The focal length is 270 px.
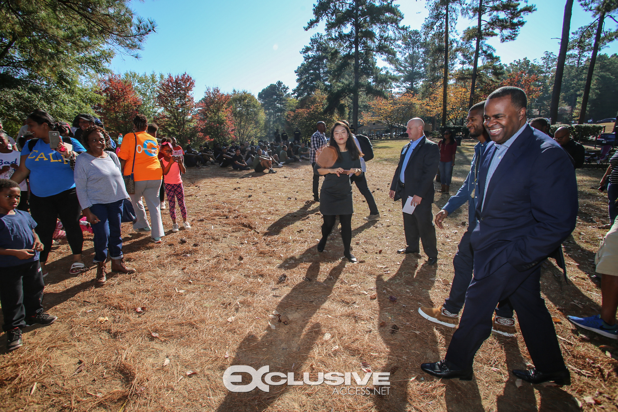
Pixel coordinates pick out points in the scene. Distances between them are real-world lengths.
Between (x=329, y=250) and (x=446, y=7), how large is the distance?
29033mm

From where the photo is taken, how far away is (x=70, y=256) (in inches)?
191

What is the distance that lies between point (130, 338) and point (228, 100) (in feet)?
103

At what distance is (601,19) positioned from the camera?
55.9ft

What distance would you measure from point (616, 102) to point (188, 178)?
73.6 metres

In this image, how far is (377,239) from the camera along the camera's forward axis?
18.4ft

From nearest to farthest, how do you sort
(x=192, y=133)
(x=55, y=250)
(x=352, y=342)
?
(x=352, y=342) < (x=55, y=250) < (x=192, y=133)

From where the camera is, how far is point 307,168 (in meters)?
15.8

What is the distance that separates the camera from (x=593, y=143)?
799 inches

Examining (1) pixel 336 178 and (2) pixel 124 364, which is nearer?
(2) pixel 124 364

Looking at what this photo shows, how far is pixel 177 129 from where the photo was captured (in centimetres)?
2445

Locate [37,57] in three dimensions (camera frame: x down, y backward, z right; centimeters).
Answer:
(-439, -792, -800)

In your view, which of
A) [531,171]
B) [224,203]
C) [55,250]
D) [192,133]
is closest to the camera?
[531,171]

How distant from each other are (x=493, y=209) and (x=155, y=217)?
5.41 meters

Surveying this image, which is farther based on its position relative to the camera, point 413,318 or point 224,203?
point 224,203

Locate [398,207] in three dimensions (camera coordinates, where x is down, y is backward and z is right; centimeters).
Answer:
(3, -774, 258)

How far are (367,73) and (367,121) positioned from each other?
30.2 metres

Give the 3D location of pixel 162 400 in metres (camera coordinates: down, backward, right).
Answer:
(1.63, -2.24, -1.23)

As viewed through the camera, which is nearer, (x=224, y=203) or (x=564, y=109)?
(x=224, y=203)

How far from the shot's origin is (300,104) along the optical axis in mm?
46812

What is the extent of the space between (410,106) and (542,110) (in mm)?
49307

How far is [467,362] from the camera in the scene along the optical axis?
2.26m

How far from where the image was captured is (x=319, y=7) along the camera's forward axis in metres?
25.1
